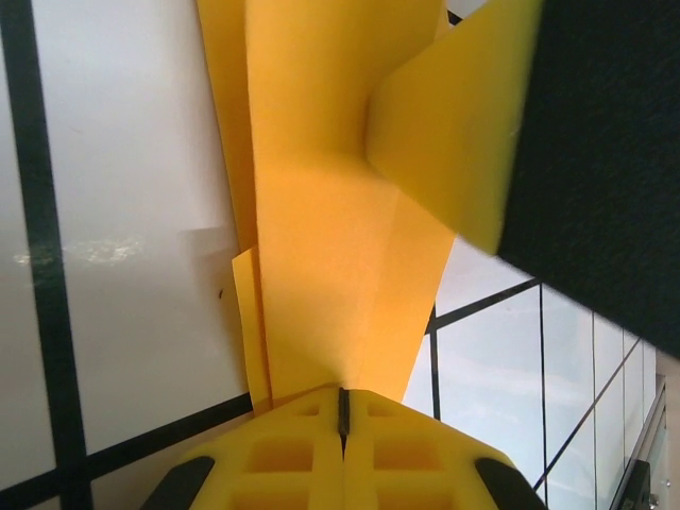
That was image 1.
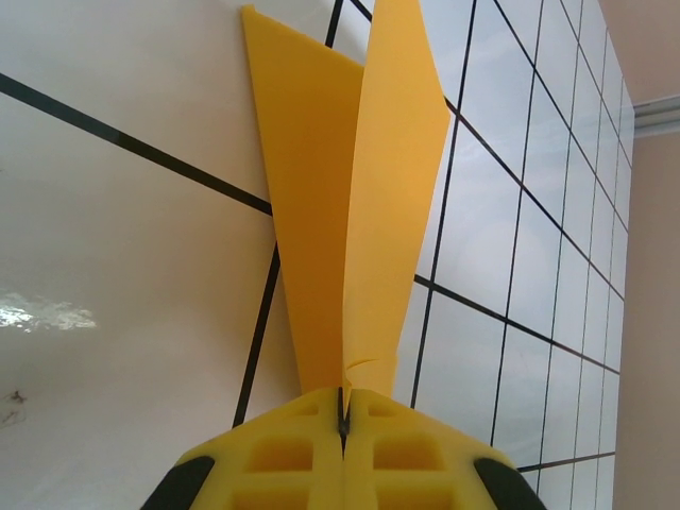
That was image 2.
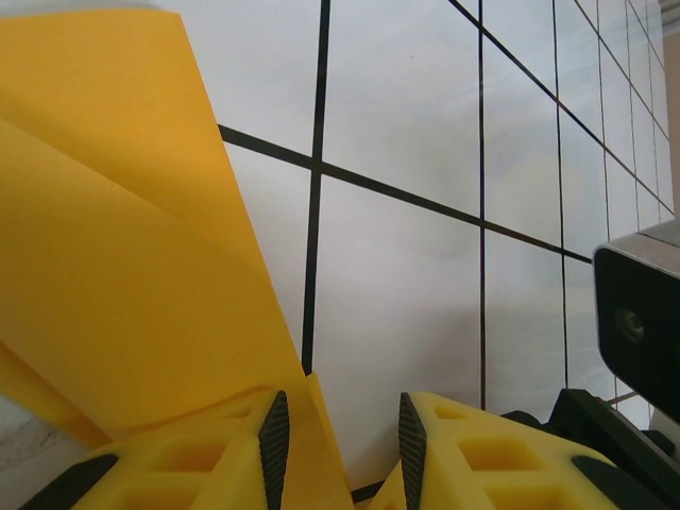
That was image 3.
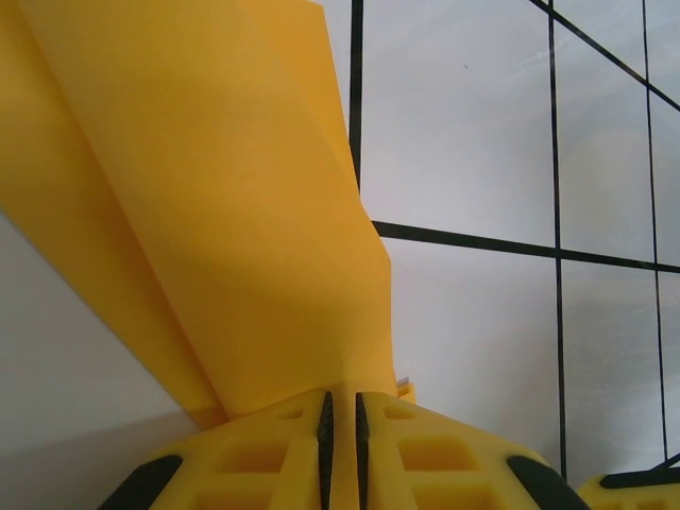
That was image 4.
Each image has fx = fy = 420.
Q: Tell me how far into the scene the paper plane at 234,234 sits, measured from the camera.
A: I'd estimate 8.3 cm.
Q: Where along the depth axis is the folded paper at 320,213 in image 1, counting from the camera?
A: Its depth is about 8.6 cm.
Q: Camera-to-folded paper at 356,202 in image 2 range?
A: Its depth is about 13.9 cm.
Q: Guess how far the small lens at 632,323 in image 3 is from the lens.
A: I'd say 11.1 cm.
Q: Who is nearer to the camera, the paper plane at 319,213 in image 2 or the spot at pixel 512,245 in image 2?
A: The paper plane at 319,213 in image 2 is nearer the lens.
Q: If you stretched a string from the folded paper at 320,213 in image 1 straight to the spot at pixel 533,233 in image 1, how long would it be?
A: approx 4.3 cm
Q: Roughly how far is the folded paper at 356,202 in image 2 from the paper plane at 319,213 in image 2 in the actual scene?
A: 1.4 cm or so.
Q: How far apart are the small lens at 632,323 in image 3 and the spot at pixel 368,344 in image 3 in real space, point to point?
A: ~7.5 cm
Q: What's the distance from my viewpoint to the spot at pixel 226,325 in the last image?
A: Roughly 8.3 cm.
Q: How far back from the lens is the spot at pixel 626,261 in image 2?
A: Roughly 64.4 cm.
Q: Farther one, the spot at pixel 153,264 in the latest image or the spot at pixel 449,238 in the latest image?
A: The spot at pixel 449,238 in the latest image, it's more distant.
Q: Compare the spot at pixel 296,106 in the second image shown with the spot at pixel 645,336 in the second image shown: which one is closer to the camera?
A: The closer one is the spot at pixel 296,106 in the second image shown.
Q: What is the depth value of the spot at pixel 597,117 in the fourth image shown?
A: Depth: 19.0 cm.
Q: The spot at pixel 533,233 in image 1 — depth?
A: 5.6 cm from the camera.
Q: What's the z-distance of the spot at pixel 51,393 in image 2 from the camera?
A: That's 9.8 cm.
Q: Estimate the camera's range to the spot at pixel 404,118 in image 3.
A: About 15.9 cm.
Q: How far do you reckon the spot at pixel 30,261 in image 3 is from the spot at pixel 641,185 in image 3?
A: They're about 50.8 cm apart.
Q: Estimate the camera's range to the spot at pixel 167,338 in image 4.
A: It's about 7.9 cm away.
